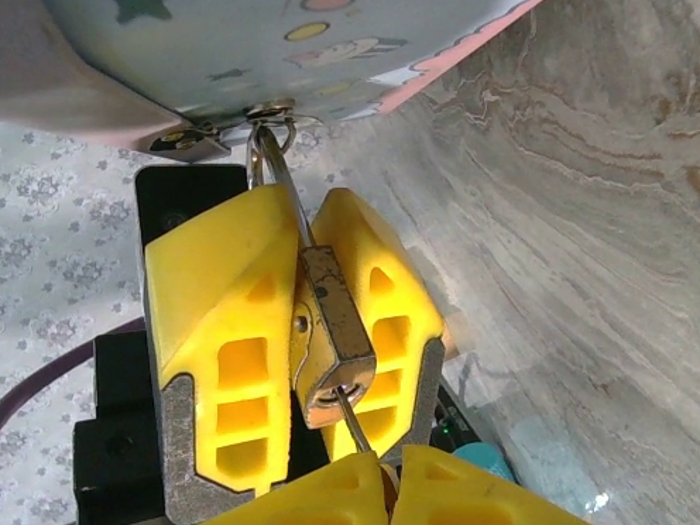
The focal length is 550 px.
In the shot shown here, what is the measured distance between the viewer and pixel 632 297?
0.121 m

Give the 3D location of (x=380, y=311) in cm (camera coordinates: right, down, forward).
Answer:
(0.6, 1.0, 11.5)

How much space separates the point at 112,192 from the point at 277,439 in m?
0.669

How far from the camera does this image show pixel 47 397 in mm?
758

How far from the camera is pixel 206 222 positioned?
11.2cm

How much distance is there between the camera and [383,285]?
0.113 meters

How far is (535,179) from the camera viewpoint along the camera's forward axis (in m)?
0.148

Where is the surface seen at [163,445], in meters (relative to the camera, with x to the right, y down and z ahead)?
(-0.037, 0.036, 0.110)

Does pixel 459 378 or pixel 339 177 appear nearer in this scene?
pixel 459 378

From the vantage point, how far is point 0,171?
689 millimetres

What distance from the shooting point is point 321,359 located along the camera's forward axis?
0.101m

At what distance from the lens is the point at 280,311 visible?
10.5 centimetres

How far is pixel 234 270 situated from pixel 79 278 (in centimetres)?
70.7

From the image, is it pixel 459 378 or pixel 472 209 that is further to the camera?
pixel 459 378

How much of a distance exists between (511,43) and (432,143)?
102 mm

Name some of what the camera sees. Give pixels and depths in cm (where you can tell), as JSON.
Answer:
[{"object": "key", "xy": [354, 433], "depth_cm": 11.1}, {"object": "padlock", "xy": [329, 330], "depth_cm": 9.9}, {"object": "tin", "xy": [280, 13]}]

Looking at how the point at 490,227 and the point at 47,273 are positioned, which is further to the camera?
the point at 47,273
